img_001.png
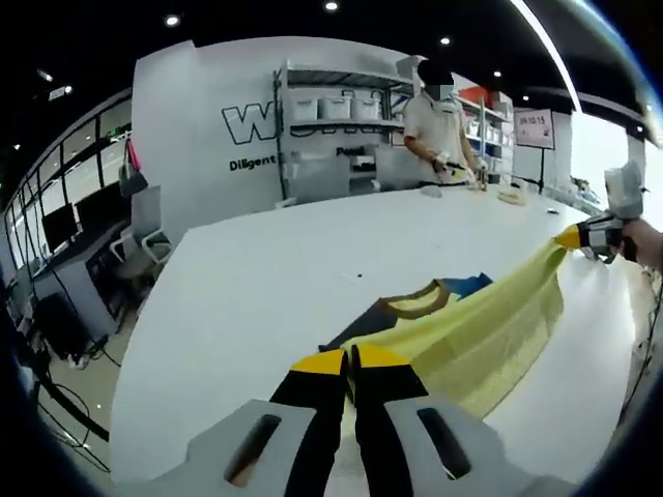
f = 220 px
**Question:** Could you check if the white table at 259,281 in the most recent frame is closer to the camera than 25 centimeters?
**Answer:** no

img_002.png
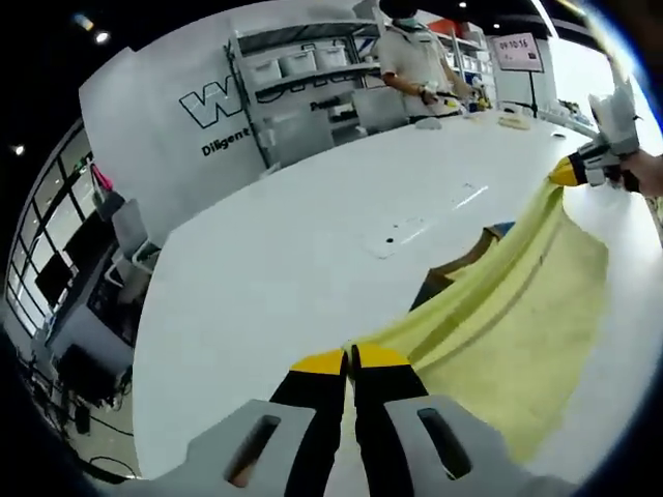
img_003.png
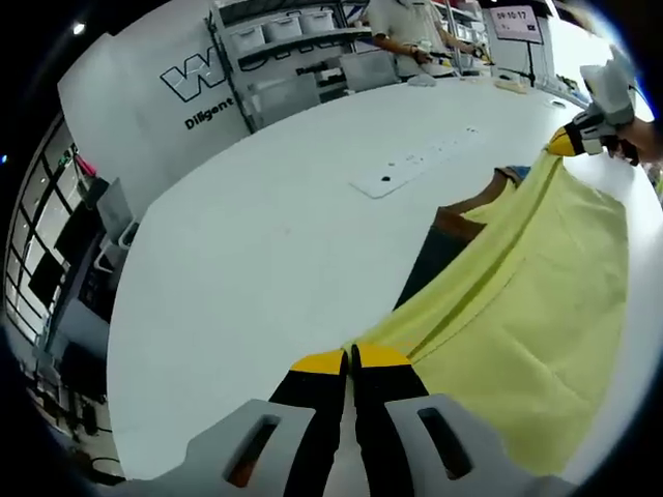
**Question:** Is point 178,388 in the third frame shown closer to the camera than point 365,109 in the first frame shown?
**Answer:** yes

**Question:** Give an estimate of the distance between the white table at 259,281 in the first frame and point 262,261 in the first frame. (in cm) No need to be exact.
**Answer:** 9

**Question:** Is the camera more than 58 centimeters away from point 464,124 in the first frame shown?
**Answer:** yes

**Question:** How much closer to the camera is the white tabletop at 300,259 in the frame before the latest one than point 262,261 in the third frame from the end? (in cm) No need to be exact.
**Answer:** 18

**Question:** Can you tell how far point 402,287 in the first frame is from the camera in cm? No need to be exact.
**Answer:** 38

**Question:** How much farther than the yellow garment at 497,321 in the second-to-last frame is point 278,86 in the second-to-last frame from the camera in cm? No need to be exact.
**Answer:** 136

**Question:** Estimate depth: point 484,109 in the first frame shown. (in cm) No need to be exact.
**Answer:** 237

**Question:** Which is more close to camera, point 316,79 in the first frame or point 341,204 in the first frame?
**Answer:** point 341,204 in the first frame

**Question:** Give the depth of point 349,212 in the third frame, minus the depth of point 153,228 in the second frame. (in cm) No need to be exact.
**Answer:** -151

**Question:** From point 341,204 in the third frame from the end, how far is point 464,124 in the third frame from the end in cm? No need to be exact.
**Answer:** 111

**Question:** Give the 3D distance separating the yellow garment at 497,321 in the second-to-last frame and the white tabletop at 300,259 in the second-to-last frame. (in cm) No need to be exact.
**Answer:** 26

